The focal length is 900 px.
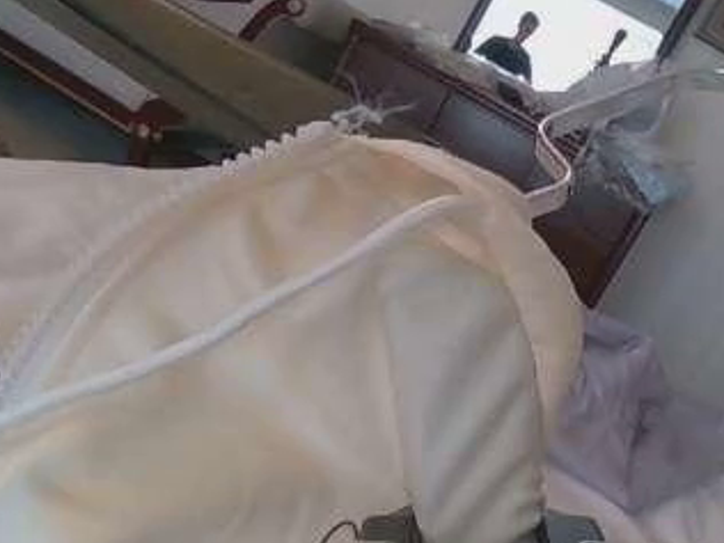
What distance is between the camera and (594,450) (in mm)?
867

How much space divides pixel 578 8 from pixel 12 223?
2.830m

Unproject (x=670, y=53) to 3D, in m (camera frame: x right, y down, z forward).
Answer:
(1.090, -0.769, 3.144)

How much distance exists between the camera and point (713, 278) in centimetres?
318.1

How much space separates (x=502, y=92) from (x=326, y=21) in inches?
24.07

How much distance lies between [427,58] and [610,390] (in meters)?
2.166

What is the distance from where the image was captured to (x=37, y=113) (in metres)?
3.379

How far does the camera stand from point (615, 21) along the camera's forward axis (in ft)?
10.396

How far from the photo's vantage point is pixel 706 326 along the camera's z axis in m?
3.203

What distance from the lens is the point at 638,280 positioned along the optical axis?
10.723 feet

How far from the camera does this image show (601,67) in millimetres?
2952

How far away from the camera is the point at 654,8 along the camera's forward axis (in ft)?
10.248

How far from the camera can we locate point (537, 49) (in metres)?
3.260

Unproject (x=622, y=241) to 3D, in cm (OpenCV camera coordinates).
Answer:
(82.6, -9.4, 280.8)

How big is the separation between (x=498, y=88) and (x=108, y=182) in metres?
2.209

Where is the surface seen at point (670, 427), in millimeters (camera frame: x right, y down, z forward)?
(386, 195, 1088)
